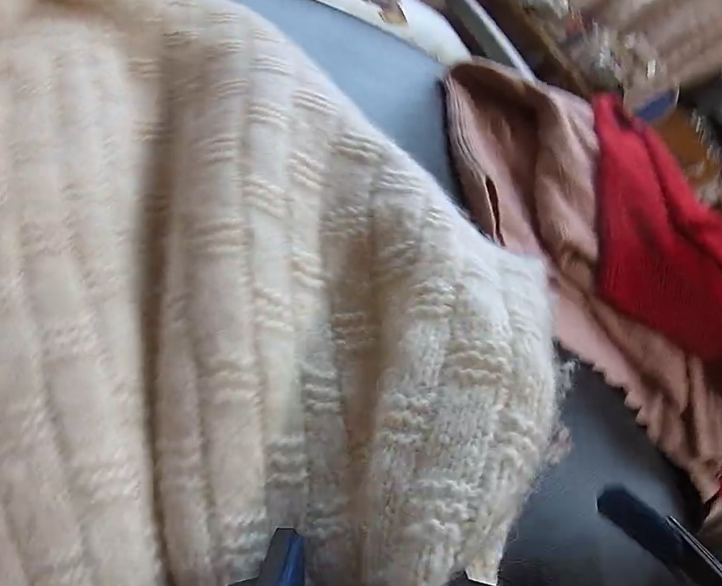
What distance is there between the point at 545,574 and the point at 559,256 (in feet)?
0.805

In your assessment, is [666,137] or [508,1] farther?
[666,137]

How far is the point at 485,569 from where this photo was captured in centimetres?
9.1

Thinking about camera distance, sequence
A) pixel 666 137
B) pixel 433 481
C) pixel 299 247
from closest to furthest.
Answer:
1. pixel 433 481
2. pixel 299 247
3. pixel 666 137

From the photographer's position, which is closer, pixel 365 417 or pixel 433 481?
pixel 433 481

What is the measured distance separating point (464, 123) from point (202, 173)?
0.299 metres

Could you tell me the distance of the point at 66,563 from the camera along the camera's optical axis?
8.5 cm

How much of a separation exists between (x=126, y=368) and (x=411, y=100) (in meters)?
0.332

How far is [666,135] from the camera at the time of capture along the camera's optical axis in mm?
1894

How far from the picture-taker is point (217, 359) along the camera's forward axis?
0.121 metres

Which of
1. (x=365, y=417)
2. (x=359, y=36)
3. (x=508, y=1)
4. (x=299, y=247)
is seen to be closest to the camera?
(x=365, y=417)

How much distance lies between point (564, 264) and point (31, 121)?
0.365m

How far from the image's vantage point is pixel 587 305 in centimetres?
38.1

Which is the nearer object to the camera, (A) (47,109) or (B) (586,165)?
(A) (47,109)

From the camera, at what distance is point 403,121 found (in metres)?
0.356

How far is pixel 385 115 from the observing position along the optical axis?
0.344m

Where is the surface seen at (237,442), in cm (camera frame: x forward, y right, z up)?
(11.3, -3.1, -3.6)

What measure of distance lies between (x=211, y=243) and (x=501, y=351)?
0.084 metres

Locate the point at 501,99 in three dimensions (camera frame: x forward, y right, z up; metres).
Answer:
(0.421, 0.128, 0.188)

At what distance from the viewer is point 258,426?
4.57 inches

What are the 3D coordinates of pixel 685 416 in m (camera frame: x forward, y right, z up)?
(0.394, 0.323, -0.104)

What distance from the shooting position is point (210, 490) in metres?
0.107

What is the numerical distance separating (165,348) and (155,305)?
0.017 metres
